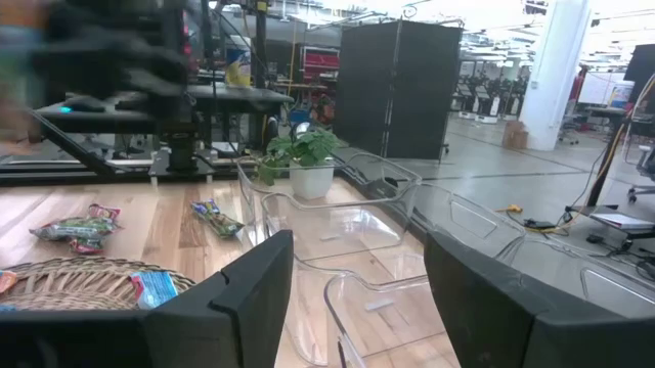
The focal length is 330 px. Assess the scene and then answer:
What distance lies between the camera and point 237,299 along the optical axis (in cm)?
6.2

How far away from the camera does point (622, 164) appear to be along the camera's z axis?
3930mm

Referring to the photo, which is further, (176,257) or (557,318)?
(176,257)

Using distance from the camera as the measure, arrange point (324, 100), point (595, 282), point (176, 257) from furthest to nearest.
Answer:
point (324, 100), point (176, 257), point (595, 282)

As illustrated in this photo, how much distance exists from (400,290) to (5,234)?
533 mm

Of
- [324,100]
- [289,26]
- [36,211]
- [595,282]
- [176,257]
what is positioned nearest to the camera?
[595,282]

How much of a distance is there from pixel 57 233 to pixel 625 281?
25.34 inches

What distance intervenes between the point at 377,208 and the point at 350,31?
12.311ft

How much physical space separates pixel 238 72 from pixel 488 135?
14.445 feet

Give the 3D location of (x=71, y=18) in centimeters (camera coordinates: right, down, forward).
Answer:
(-20.9, -13.5, 26.5)

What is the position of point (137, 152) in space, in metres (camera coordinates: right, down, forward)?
(-0.602, -0.104, 1.034)

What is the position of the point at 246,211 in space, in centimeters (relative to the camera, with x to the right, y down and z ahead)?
(-14.4, 4.4, 57.4)

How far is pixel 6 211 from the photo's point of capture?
0.515 m

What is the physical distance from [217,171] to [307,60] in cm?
361.2

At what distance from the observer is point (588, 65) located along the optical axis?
14.174 ft

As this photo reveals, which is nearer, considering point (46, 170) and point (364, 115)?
point (46, 170)

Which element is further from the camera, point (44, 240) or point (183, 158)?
point (183, 158)

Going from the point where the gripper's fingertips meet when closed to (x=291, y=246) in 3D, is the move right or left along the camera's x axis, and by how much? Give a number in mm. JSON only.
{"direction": "left", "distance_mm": 22}

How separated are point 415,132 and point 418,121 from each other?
132 mm

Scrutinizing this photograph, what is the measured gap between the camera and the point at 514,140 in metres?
4.410

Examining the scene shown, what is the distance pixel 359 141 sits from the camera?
4.150 metres

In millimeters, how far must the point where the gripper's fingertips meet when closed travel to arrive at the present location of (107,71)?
272

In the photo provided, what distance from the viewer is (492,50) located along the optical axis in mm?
4571

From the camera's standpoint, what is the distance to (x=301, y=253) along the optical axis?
471 mm

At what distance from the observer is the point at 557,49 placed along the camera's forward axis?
3.898 meters

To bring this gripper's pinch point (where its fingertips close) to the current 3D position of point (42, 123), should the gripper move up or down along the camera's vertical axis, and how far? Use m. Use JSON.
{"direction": "up", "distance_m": 0.134}

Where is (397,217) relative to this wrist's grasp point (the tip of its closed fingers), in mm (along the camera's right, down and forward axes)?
(113, 38, 493)
